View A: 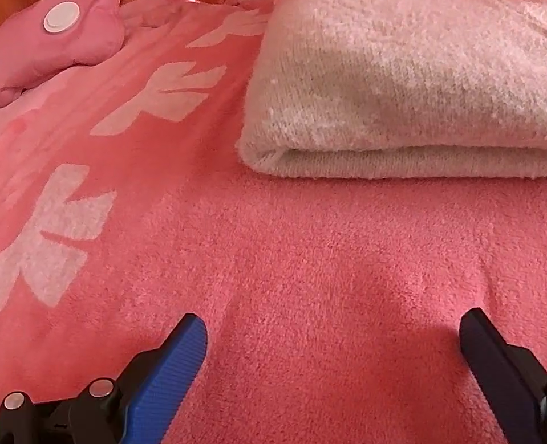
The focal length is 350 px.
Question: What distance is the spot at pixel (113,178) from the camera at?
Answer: 20.6 cm.

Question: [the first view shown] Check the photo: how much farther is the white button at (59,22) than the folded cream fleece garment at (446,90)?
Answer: 19.8 cm.

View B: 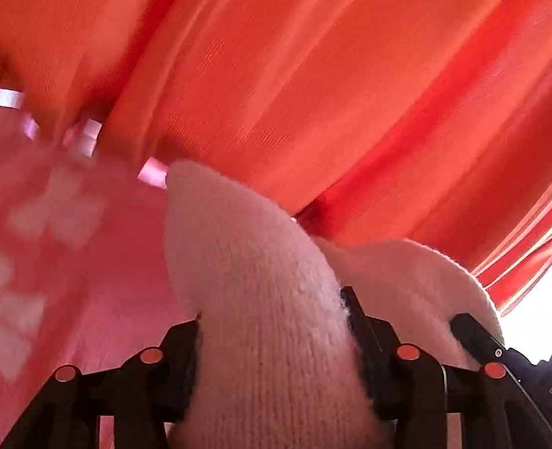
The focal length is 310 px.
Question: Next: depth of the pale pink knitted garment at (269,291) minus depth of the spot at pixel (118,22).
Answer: -10.3 cm.

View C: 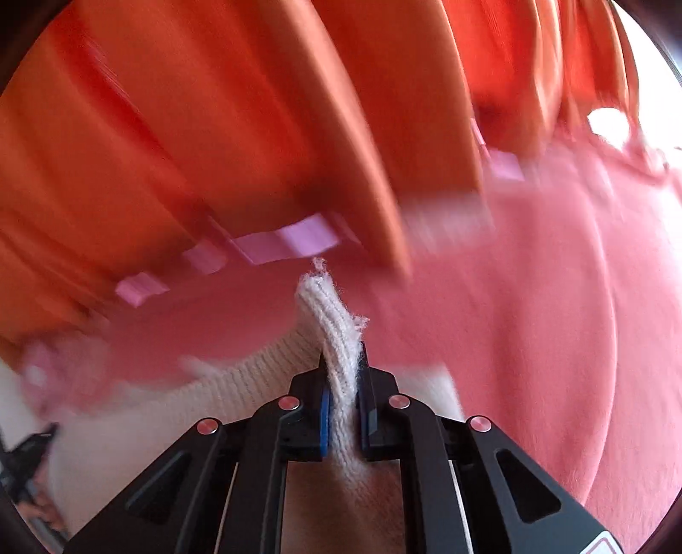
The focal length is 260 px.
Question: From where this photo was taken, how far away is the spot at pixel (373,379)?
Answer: 9.8 cm.

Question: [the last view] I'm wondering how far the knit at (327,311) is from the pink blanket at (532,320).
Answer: 12.8 cm.

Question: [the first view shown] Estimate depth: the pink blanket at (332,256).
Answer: 14.7 cm.

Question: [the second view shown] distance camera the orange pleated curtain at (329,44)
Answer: 26.3 cm.

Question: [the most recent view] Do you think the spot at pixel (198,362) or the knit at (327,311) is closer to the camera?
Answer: The knit at (327,311).

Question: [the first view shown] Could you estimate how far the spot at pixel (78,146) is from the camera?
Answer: 24.0 cm.

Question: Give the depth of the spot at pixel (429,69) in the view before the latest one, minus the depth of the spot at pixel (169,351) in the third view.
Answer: 6.6 cm.

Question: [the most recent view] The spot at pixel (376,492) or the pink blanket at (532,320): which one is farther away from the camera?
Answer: The pink blanket at (532,320).

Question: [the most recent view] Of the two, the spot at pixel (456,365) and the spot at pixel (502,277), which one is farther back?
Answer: The spot at pixel (502,277).

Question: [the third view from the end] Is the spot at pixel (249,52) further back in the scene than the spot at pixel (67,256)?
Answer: Yes.

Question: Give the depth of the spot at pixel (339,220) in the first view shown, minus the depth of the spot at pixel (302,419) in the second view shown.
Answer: 9.1 cm.

